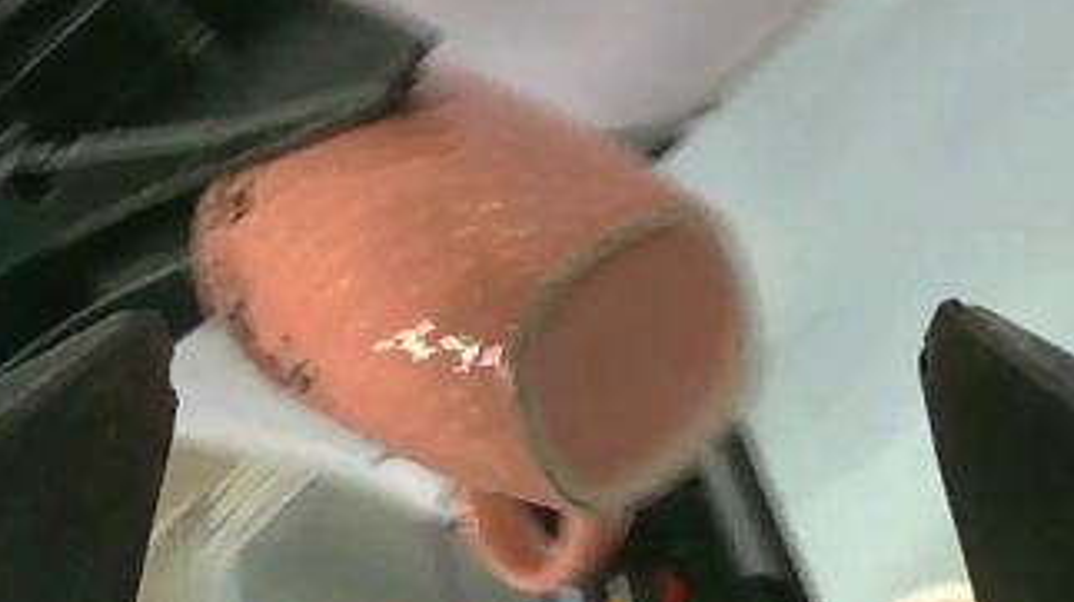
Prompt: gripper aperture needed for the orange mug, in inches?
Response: 3.1 in

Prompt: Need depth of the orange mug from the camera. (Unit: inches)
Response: 7.4 in

